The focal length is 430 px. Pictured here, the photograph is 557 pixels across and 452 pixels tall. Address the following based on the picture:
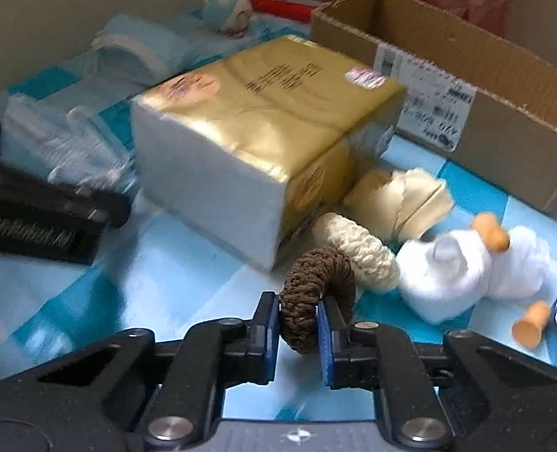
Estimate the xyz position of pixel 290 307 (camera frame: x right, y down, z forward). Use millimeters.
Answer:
(4, 26, 138)

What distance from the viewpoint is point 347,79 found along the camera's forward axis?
0.232m

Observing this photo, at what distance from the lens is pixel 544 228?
260 mm

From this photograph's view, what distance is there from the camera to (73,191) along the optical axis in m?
0.151

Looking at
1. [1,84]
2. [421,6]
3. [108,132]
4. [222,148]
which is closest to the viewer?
[222,148]

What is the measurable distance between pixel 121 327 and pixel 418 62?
0.792ft

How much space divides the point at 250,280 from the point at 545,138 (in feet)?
0.683

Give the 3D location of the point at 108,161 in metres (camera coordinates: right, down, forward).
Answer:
(-0.084, -0.031, 0.198)

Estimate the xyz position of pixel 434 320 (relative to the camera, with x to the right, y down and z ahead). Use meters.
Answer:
(0.072, 0.045, 0.187)

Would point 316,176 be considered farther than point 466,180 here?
No

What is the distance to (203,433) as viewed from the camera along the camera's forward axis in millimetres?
59

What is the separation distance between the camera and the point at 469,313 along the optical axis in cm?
20.3

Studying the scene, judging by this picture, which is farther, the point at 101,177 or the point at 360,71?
the point at 360,71

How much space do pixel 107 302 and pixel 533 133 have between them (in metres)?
0.269

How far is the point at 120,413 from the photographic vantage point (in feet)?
0.225

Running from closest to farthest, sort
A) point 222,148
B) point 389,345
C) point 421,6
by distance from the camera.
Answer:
point 389,345
point 222,148
point 421,6

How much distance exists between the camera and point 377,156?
266mm

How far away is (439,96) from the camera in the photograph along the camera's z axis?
0.269m

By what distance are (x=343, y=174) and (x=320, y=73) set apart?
6.2cm

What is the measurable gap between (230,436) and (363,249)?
0.440 ft

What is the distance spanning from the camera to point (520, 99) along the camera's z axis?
1.125ft

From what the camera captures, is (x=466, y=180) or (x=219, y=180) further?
(x=466, y=180)

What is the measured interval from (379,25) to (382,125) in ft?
0.680
